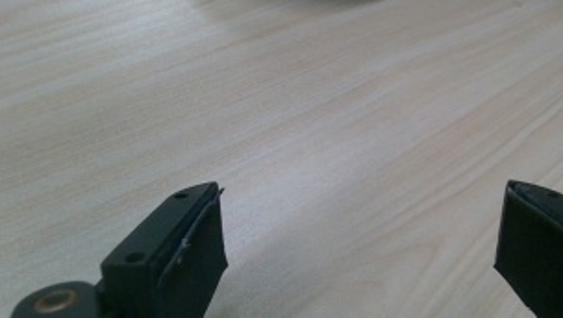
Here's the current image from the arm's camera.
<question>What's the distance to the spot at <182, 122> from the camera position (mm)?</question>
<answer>159 millimetres</answer>
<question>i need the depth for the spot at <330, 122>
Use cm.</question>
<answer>17.1 centimetres</answer>
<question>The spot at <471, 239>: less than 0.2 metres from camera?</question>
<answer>yes</answer>
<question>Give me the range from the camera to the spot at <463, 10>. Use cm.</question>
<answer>22.8 centimetres</answer>
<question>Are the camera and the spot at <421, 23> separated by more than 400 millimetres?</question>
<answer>no</answer>
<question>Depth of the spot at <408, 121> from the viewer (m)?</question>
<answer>0.178 metres</answer>
